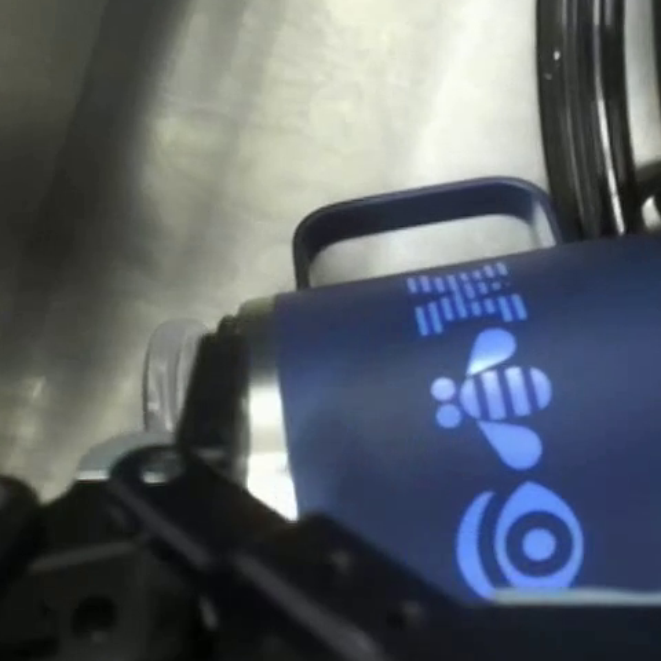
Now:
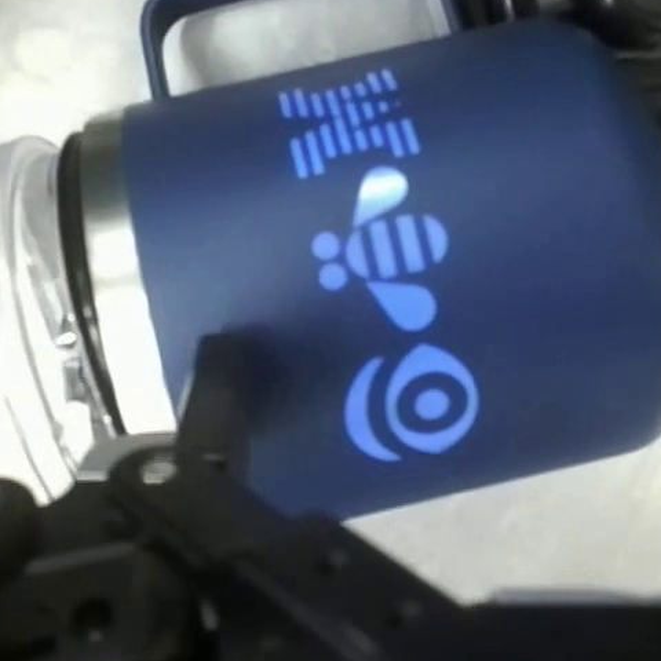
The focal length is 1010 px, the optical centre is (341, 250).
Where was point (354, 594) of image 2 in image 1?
on the gripper
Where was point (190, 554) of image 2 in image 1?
on the gripper
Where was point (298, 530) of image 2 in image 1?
on the gripper
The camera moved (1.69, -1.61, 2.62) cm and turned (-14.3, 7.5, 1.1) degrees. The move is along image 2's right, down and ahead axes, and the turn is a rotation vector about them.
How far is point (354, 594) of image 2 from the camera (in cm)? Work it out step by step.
Match in image 1: it moves with the camera, so can't triangulate
Estimated depth: about 8.8 cm
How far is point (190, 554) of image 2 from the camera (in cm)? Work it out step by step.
Match in image 1: it moves with the camera, so can't triangulate
Estimated depth: about 9.9 cm
